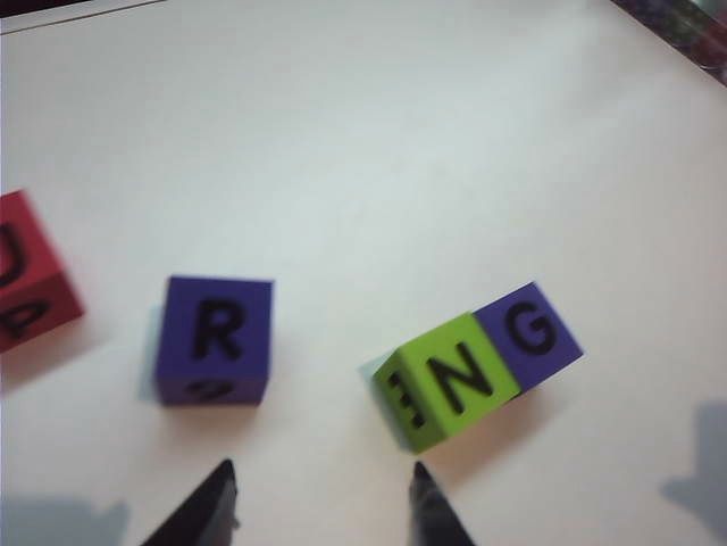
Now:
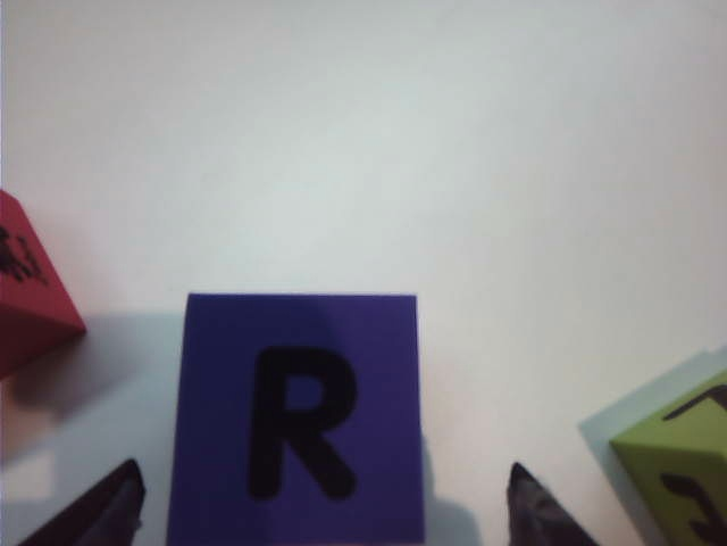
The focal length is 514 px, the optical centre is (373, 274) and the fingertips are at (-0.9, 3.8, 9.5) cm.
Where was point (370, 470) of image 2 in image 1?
[249, 348]
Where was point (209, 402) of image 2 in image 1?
[178, 318]
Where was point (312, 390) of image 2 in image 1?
[225, 316]
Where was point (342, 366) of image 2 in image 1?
[238, 308]
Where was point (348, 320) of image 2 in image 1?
[242, 290]
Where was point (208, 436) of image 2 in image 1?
[177, 332]
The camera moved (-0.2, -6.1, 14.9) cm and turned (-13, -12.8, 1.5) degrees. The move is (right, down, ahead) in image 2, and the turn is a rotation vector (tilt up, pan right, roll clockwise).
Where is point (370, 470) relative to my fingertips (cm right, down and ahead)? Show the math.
In image 1: (249, 348)
Lens distortion: small
With the camera's turn undone = (249, 348) rotated by (13, 12.8, -1.5) degrees = (367, 232)
Parallax in y = 232 − 470 = -238 px
Pixels from centre = 232 − 274 = -42 px
Depth = (focal length × move down − pixels from centre × move ahead) ÷ parallax = (514 × (-6.1) − (-42) × 14.9) ÷ (-238) = (-3135.4 − (-625.8)) ÷ (-238) = -2509.6 ÷ (-238) = 10.5 cm
Right of the camera = (x − centre x) × depth ÷ focal length = (370 − 373) × 10.5 ÷ 514 = -0.1 cm
Down from the camera = (y − centre y) × depth ÷ focal length = (470 − 274) × 10.5 ÷ 514 = 4.0 cm
Offset = (right, down, depth) − fingertips = (-0.1, 4.0, 10.5) − (-0.9, 3.8, 9.5) = (0.8, 0.2, 1.0) cm
Between the fingers? maybe
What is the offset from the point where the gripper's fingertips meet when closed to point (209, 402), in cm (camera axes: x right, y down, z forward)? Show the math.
In image 1: (178, 318)
Lens distortion: small
With the camera's turn undone = (178, 318) rotated by (13, 12.8, -1.5) degrees = (300, 205)
Parallax in y = 205 − 402 = -197 px
Pixels from centre = 205 − 274 = -69 px
Depth = (focal length × move down − pixels from centre × move ahead) ÷ parallax = (514 × (-6.1) − (-69) × 14.9) ÷ (-197) = (-3135.4 − (-1028.1)) ÷ (-197) = -2107.3 ÷ (-197) = 10.7 cm
Right of the camera = (x − centre x) × depth ÷ focal length = (209 − 373) × 10.7 ÷ 514 = -3.4 cm
Down from the camera = (y − centre y) × depth ÷ focal length = (402 − 274) × 10.7 ÷ 514 = 2.7 cm
Offset = (right, down, depth) − fingertips = (-3.4, 2.7, 10.7) − (-0.9, 3.8, 9.5) = (-2.5, -1.1, 1.2) cm
Between the fingers? no
